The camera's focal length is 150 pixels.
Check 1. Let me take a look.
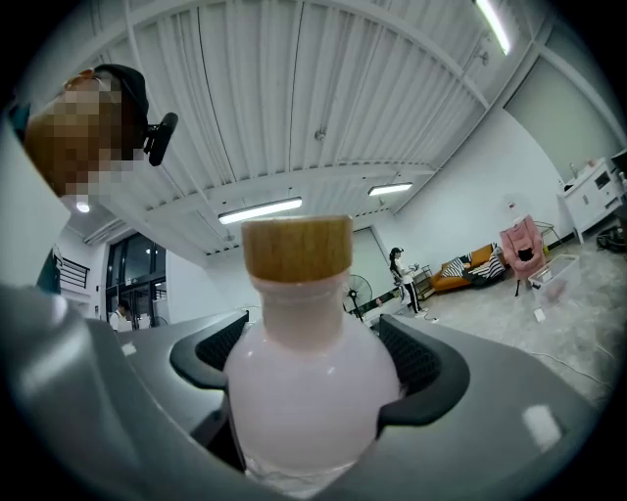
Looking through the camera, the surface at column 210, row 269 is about three hundred thirty-one centimetres away.
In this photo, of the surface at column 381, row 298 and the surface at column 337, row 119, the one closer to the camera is the surface at column 337, row 119.
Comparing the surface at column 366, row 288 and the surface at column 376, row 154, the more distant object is the surface at column 366, row 288.
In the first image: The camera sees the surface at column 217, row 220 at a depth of two hundred thirty-six centimetres.
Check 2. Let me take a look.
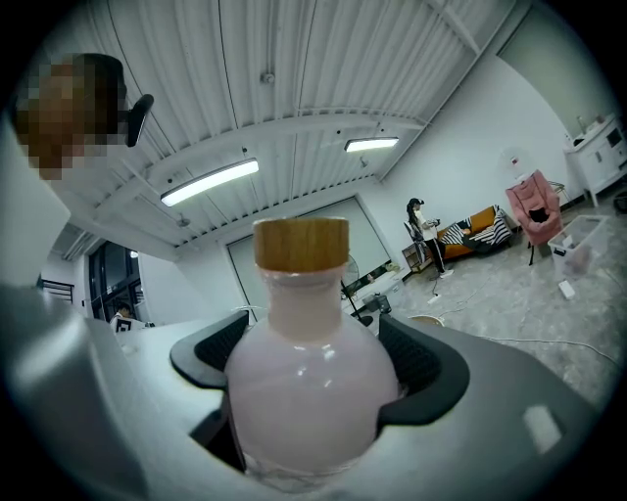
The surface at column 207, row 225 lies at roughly two hundred sixty-nine centimetres from the camera.
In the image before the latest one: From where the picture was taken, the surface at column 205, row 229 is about two hundred forty-four centimetres away.
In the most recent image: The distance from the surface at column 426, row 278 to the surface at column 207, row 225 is four hundred seventy-eight centimetres.
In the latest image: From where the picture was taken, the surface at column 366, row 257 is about three hundred sixty-seven centimetres away.
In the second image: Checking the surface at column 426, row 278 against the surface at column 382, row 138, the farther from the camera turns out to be the surface at column 426, row 278.
